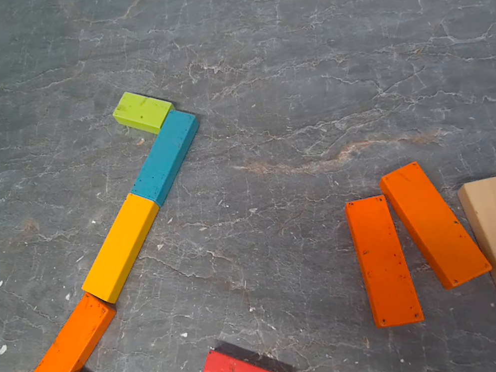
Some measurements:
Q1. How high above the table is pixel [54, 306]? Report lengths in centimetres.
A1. 0.0

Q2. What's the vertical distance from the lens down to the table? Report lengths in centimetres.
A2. 27.2

